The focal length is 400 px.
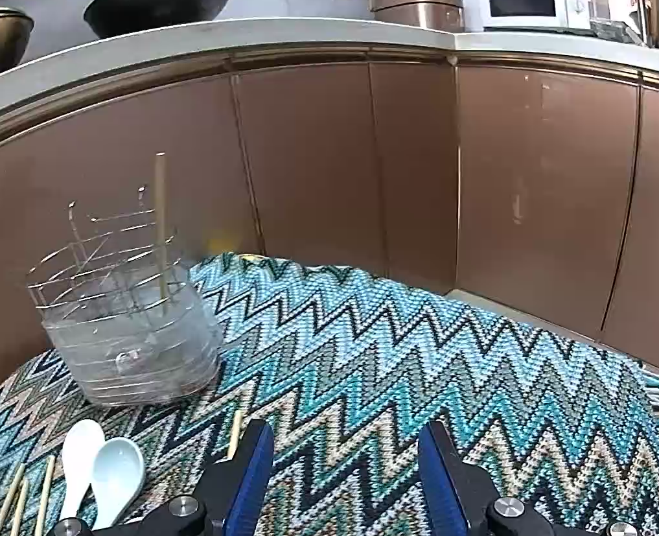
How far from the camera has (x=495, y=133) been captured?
862 mm

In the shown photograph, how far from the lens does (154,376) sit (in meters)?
0.289

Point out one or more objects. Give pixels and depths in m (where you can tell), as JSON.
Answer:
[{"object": "white spoon", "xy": [77, 466], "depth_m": 0.232}, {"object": "clear wire utensil holder", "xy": [129, 334]}, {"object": "zigzag cloth", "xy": [401, 379], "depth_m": 0.302}, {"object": "pale blue spoon", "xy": [117, 476], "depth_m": 0.220}]

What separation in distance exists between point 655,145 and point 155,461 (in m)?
0.939

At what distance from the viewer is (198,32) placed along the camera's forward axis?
1.475 feet

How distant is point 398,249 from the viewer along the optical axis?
2.933 feet

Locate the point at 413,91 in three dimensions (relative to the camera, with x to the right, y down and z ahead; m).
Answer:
(0.175, -0.386, 0.792)

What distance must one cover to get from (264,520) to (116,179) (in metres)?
0.426

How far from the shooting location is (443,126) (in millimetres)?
894

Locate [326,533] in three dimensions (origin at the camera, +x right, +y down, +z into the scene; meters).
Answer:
(-0.003, 0.149, 0.189)

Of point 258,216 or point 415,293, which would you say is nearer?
point 415,293

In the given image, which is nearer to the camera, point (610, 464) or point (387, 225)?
point (610, 464)

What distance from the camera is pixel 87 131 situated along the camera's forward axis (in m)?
0.399

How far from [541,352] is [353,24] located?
0.615 meters

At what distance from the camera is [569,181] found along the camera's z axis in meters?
0.764

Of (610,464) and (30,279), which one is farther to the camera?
(30,279)

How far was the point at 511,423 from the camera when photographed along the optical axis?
9.56 inches

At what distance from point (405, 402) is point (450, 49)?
0.866m
